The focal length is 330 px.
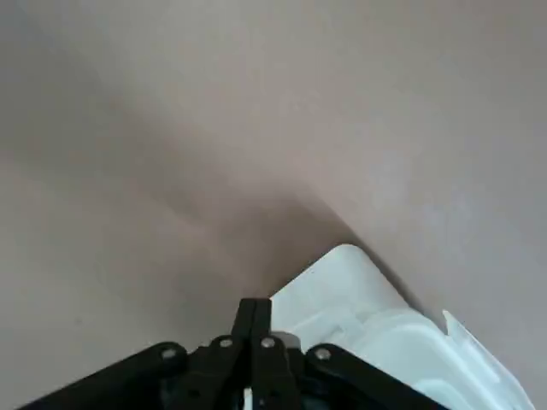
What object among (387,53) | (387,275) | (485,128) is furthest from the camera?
(387,275)

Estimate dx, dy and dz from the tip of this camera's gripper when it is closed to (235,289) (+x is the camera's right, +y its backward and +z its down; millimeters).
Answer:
(-25, -122, 16)

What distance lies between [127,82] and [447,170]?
0.242 metres

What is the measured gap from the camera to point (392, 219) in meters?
0.266

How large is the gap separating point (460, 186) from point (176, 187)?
0.220 metres

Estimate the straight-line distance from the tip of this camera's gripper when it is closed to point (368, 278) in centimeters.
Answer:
9.2

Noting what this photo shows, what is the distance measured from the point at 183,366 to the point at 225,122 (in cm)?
17.4

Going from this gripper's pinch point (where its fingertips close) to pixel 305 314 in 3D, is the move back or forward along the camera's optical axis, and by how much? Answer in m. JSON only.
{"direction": "forward", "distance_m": 0.061}

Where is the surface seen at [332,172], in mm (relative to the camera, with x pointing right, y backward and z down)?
(43, -251, -28)

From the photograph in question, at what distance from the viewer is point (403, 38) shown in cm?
22.4

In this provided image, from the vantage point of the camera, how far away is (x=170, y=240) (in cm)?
26.0

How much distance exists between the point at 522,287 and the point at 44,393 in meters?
0.444

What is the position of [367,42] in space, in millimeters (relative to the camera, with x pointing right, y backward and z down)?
(63, -224, -114)

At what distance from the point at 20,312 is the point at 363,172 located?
0.301 m

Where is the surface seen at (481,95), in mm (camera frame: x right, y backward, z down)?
(150, -239, -83)

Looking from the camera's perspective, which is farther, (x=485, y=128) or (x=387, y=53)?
(x=485, y=128)

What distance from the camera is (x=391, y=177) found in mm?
255

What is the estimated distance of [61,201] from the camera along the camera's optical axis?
245mm

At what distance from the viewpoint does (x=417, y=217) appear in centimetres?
26.7

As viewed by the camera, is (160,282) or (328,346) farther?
(160,282)

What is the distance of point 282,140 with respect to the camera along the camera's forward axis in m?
0.241

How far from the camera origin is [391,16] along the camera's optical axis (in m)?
0.219

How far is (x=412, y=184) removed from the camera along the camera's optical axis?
10.14 inches

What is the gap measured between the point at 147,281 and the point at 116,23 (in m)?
0.188

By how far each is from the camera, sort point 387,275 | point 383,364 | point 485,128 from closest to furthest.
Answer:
point 383,364 < point 485,128 < point 387,275

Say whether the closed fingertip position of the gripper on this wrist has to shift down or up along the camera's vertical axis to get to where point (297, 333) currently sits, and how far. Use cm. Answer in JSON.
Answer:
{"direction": "down", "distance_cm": 2.7}

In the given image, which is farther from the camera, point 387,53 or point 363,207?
point 363,207
